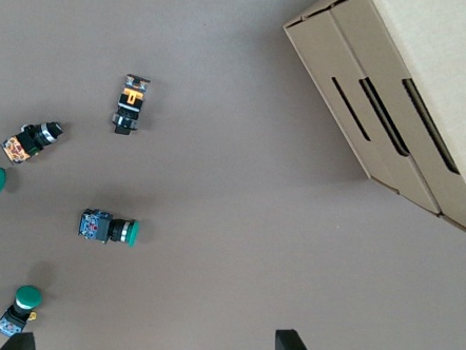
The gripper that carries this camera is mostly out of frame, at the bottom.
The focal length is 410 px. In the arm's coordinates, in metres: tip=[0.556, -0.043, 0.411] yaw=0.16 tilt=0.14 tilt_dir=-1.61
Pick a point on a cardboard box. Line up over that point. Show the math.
Cardboard box: at (434, 71)
Going straight down, the gripper lands at: (180, 156)
Gap right in the picture ≈ 0.190 m
Gap up in the picture ≈ 0.105 m
Picture right, in the arm's axes = (cos(yaw), sin(yaw)) = (cos(0.16), sin(0.16)) = (0.987, 0.159)
Picture up, in the arm's axes = (-sin(yaw), cos(yaw)) = (-0.159, 0.987)
Move = gap right × picture right + gap up × picture up = 0.190 × (0.987, 0.159) + 0.105 × (-0.159, 0.987) = (0.171, 0.134) m
New position = tip + move = (0.556, -0.043) + (0.171, 0.134) = (0.727, 0.091) m
Distance to move = √(0.171² + 0.134²) = 0.217 m
Lined up before moving (within 0.02 m)? 0.217 ≥ 0.02, so no
